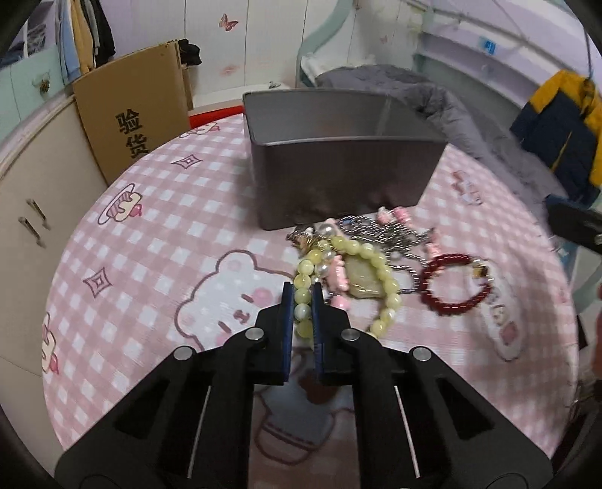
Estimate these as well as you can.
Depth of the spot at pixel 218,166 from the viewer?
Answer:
8.0 inches
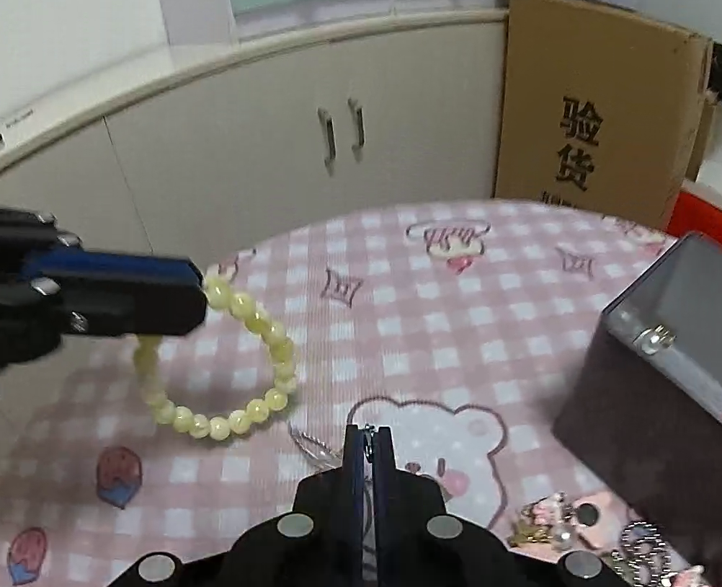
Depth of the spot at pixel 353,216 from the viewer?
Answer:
11.8 inches
